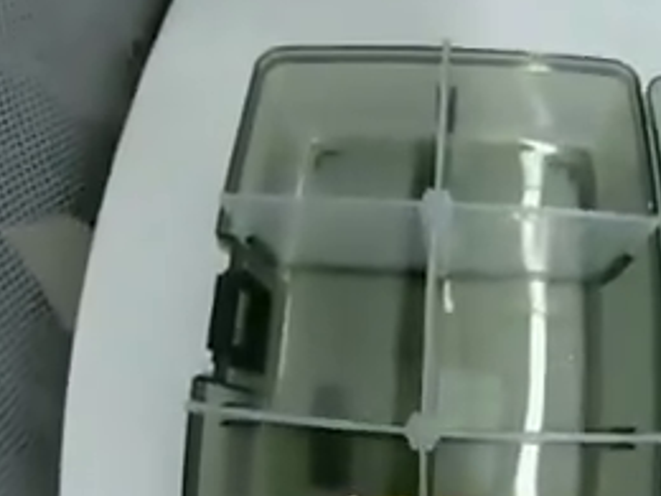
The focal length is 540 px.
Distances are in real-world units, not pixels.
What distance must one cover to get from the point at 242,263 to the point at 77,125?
134 millimetres

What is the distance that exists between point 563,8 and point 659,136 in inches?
3.56

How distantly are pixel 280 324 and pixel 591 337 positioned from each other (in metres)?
0.099

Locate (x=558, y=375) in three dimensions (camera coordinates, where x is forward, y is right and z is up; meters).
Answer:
(0.151, 0.069, -0.039)

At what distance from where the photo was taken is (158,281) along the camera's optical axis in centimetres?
18.9

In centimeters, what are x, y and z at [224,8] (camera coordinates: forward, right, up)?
(23.1, -5.3, 11.0)

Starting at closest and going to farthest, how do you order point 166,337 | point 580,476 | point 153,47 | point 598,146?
point 580,476 → point 598,146 → point 166,337 → point 153,47

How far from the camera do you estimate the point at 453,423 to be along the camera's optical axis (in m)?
0.152

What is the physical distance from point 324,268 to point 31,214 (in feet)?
0.431

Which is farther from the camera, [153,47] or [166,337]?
[153,47]

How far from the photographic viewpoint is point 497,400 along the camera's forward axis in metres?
0.152

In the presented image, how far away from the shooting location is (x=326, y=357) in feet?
0.548

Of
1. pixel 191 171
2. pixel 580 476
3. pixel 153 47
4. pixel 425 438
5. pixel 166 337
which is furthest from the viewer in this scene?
pixel 153 47

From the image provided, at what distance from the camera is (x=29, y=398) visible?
0.192 metres

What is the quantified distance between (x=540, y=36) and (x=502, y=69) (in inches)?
2.79

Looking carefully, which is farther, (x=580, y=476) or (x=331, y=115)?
(x=331, y=115)

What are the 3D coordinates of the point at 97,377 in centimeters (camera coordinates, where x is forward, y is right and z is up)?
(18.2, -8.7, -4.6)

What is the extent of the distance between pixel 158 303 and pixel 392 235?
0.092 metres

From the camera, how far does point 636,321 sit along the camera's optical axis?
4.99 inches

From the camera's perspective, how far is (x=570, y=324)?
0.155 meters

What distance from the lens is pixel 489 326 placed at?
0.526 feet

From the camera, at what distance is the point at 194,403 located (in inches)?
4.72

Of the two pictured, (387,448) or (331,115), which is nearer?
(387,448)
